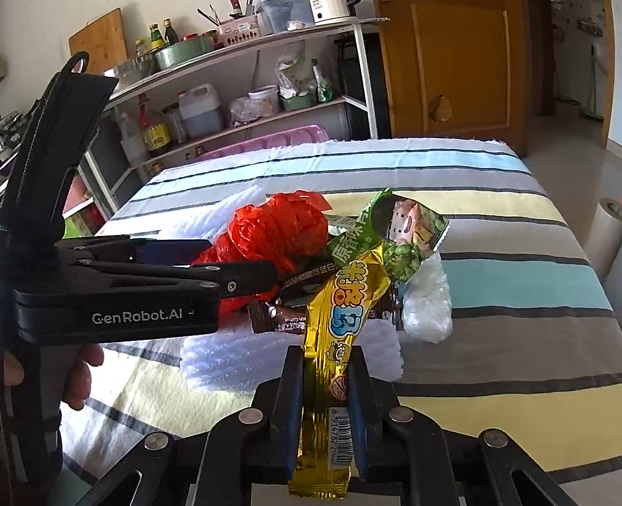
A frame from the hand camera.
Query: Find which of the red bag at (274, 234) and the gold wrapper at (329, 344) lies farther from the camera.
Result: red bag
Query: So how far away from us is the spot at (115, 476) in this picture? (in cm) Number only.
Result: 4.7
Query: How much distance separates the camera from the spot at (382, 199)? (in cm) Number only.
Result: 16.9
Query: The spot at (535, 153) and the spot at (350, 98): which of them is farther from the lens?
Result: spot at (535, 153)
Query: Not the pixel distance, the real one: how far is the gold wrapper at (329, 344) from the red bag at (274, 234)? (in cm) Number only.
Result: 8.3
